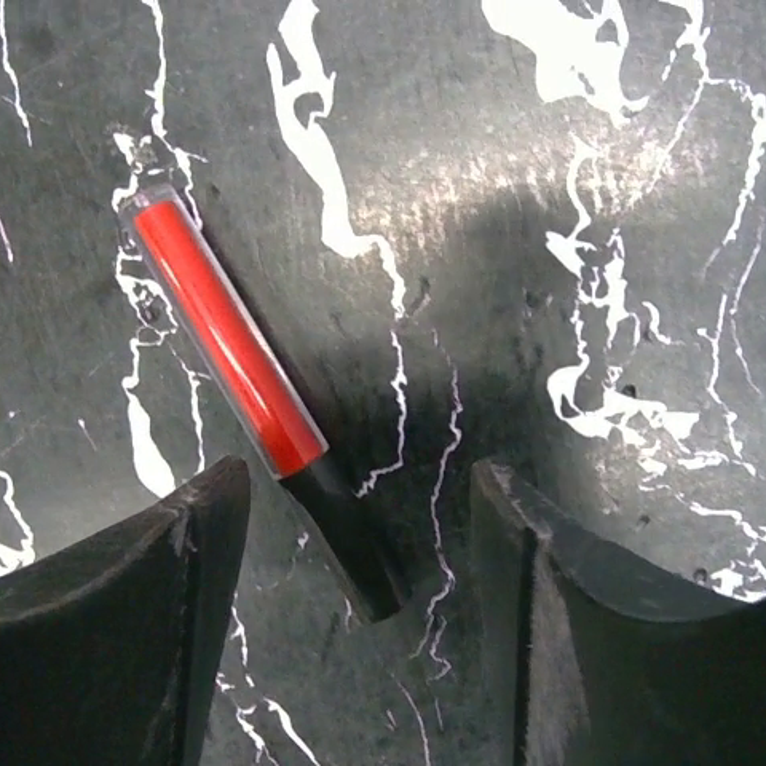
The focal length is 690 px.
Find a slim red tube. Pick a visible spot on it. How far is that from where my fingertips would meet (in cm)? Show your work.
Where the fingertips would meet: at (355, 472), depth ≈ 14.9 cm
Slim red tube: at (270, 410), depth ≈ 14.8 cm
Forward = object depth - fingertip depth = 14.8 - 14.9 = -0.1 cm
Right of the fingertips ≈ -1.8 cm
Down from the fingertips ≈ -1.3 cm
Total distance = √(forward² + right² + down²) = √((-0.1)² + (-1.8)² + (-1.3)²) = 2.2 cm
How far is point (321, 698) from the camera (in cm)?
17.1
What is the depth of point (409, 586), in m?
0.162
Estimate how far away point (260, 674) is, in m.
0.173
